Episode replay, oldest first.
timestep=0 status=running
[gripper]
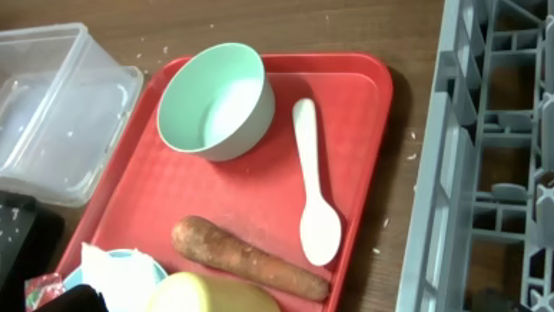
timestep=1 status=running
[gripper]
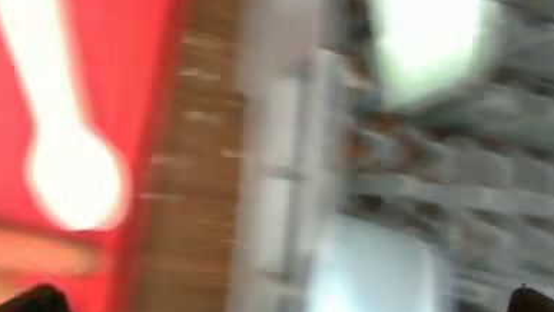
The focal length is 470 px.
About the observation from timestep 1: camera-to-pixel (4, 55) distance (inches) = 9.7
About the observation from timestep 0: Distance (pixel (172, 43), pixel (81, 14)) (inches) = 10.1
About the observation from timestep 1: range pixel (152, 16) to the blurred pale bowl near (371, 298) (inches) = 7.8
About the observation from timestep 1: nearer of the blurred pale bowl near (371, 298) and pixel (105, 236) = blurred pale bowl near (371, 298)
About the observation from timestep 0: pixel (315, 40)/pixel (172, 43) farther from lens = pixel (172, 43)
